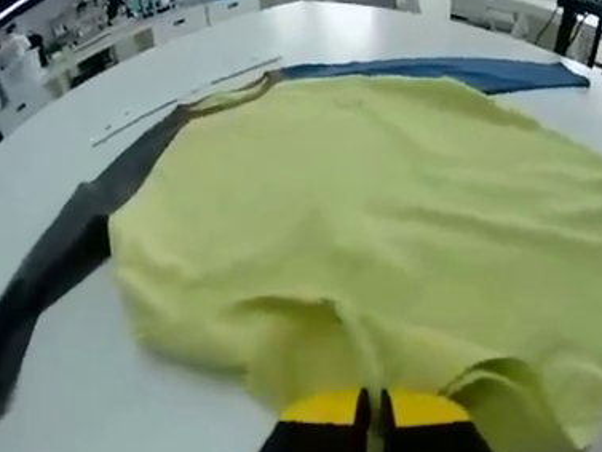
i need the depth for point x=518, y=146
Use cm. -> The depth is 22.3 centimetres.
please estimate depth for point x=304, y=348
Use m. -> Close to 0.140 metres.
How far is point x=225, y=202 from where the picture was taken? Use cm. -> The depth is 22.1 centimetres.
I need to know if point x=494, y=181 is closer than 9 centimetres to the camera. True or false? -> false
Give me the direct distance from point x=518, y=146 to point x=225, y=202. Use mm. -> Straight line: 225 millimetres.
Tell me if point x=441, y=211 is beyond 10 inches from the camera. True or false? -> false
